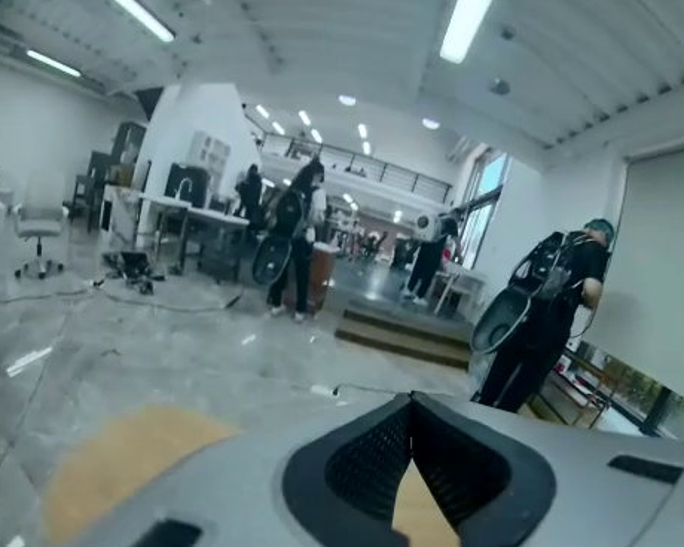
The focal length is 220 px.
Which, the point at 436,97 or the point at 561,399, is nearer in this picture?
the point at 561,399

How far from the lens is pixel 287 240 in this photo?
2.095 m

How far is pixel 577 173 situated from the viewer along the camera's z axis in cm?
142.4

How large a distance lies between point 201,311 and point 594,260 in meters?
2.893

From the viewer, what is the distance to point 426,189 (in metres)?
4.503

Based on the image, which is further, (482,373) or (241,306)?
(241,306)

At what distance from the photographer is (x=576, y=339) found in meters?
1.230

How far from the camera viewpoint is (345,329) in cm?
217.1

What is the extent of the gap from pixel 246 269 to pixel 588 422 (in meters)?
3.860

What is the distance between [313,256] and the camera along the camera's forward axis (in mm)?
2444

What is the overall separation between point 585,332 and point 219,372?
9.253 feet

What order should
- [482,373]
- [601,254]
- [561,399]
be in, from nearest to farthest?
[601,254], [561,399], [482,373]

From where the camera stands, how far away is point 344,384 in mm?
1470

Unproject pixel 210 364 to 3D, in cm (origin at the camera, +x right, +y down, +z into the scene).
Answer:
(-85.7, 55.8, 135.5)

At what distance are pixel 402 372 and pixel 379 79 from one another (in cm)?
318.6

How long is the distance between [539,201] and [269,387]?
3.383m

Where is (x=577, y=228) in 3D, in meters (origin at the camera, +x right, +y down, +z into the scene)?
(2.144, -0.471, 1.362)

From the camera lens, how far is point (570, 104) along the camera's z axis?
1124 millimetres

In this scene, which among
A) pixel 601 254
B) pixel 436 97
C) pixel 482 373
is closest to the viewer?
pixel 601 254

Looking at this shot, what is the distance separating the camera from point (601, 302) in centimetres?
108.6

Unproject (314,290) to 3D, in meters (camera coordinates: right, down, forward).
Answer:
(-0.308, 0.189, 2.565)

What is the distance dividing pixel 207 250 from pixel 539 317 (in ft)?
11.882

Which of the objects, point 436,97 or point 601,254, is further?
point 436,97
